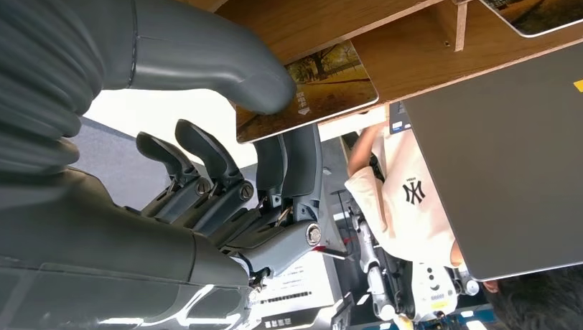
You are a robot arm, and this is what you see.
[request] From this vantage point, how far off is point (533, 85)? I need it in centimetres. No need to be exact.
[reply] About 31 cm.
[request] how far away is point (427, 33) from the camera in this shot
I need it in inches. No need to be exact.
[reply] About 6 in.
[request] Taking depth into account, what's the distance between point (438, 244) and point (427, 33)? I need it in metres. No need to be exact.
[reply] About 0.78 m.
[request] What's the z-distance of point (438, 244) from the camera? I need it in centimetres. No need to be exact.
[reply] About 82 cm.
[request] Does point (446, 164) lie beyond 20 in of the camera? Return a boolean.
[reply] False
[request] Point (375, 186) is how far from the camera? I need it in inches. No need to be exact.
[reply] About 35 in.
